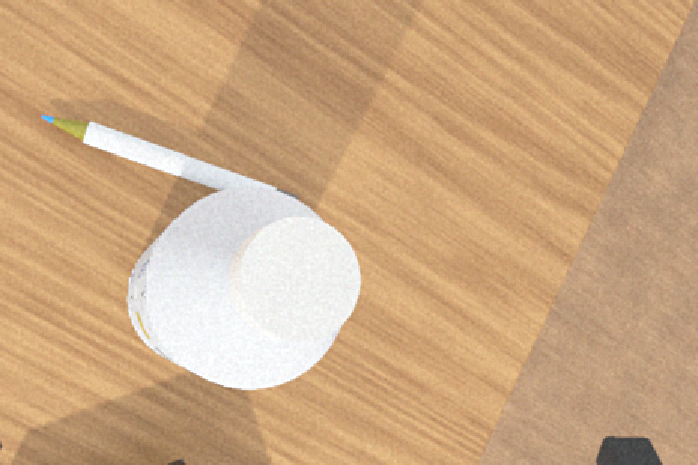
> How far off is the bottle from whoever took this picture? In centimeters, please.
Maybe 16.8 centimeters.
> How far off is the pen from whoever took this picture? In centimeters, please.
Maybe 31.9 centimeters.
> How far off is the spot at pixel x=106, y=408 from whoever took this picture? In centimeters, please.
Maybe 31.6 centimeters.
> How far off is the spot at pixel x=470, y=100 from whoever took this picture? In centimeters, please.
Maybe 38.3 centimeters.
